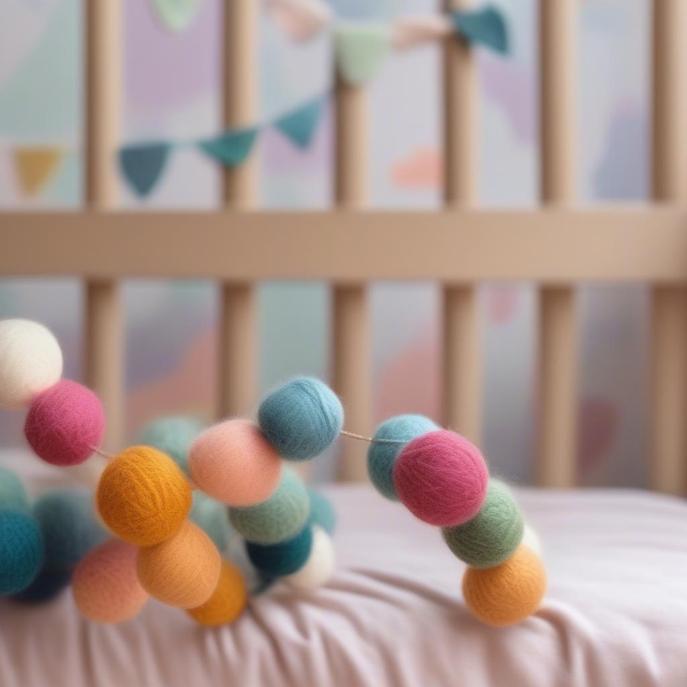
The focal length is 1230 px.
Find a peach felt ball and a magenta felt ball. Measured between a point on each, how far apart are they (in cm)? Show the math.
Peach felt ball: pixel (235, 463), depth ≈ 32.6 cm
Magenta felt ball: pixel (441, 478), depth ≈ 32.2 cm
Gap in the image plane ≈ 5.4 cm
Depth gap = 32.6 - 32.2 = 0.4 cm
Total distance = sqrt(gap in the image plane^2 + depth gap^2) = sqrt(5.4^2 + 0.4^2) = 5.4 cm
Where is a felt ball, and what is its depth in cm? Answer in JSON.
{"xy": [143, 496], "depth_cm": 32.2}
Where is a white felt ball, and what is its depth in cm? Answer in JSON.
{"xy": [315, 563], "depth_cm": 37.5}
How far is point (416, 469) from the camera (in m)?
0.325
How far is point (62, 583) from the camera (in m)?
0.384
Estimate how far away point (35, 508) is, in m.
0.376
